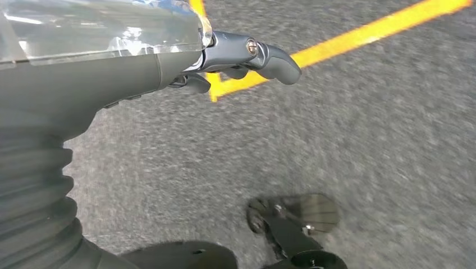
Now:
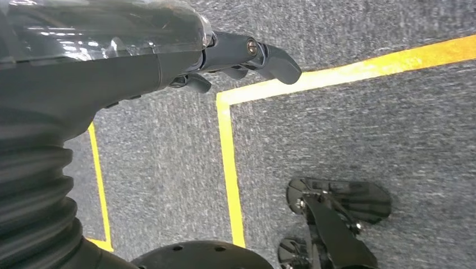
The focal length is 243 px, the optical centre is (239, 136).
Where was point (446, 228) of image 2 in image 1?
[382, 231]
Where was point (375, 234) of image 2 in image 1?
[325, 240]
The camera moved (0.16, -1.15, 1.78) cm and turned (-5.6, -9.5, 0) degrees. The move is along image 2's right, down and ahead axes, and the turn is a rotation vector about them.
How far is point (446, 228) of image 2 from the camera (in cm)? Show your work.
In image 1: (382, 231)
Lens distortion: small
Without the rotation = (382, 231) rotated by (5.6, 9.5, 0) degrees = (436, 214)
Disparity in y = 214 - 228 = -14 px
Pixels from centre = 214 - 136 = 78 px
Depth = (focal length × move down - pixels from centre × move ahead) / disparity = (243 × (-1.15) - 78 × 1.78) / (-14) = (-279.45 - 138.84) / (-14) = -418.29 / (-14) = 29.9 cm
